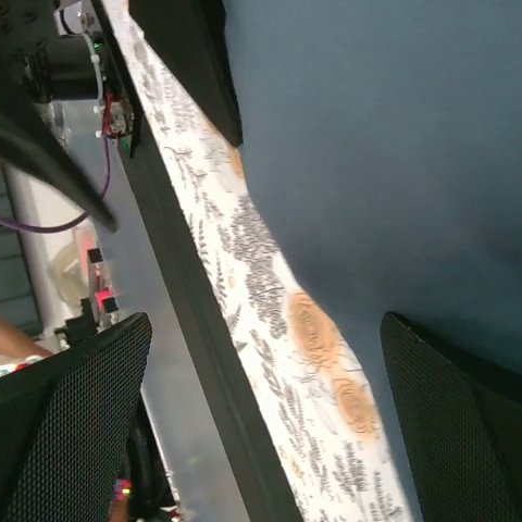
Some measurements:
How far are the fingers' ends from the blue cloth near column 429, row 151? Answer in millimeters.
About 76 mm straight-line.
